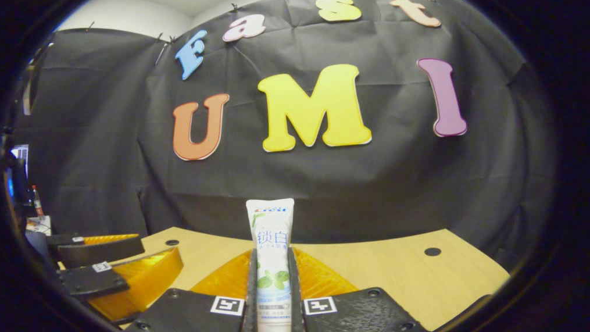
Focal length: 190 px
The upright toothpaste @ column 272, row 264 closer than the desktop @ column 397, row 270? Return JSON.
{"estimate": true}
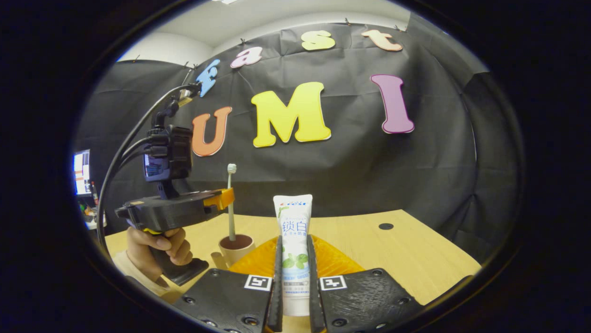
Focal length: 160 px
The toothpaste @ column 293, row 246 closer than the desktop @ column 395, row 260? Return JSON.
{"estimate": true}
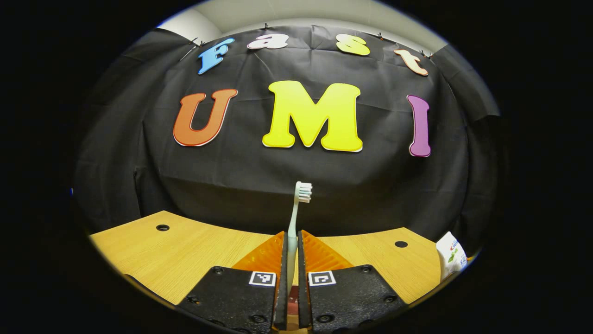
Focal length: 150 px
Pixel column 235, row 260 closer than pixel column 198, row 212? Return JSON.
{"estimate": true}
